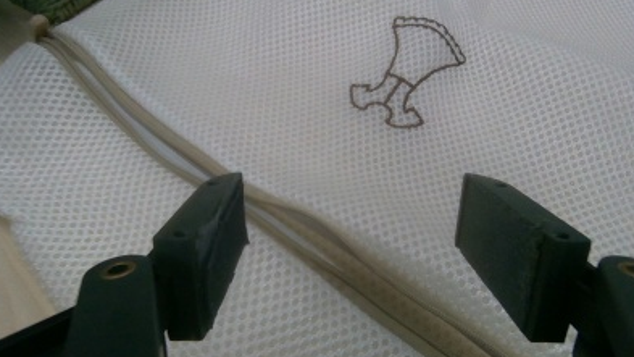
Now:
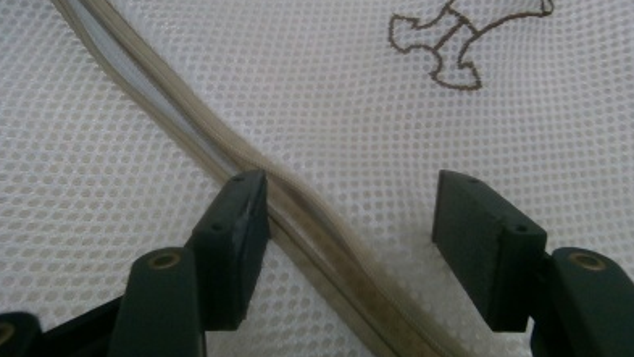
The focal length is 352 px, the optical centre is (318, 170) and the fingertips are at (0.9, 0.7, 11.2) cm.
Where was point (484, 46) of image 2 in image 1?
[420, 94]
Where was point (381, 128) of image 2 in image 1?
[357, 165]
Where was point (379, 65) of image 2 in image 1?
[348, 121]
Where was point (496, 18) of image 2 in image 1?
[424, 74]
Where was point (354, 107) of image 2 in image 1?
[334, 154]
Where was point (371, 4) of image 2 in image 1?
[334, 80]
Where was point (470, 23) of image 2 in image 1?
[406, 80]
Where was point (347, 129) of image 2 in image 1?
[332, 170]
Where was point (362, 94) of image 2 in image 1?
[338, 144]
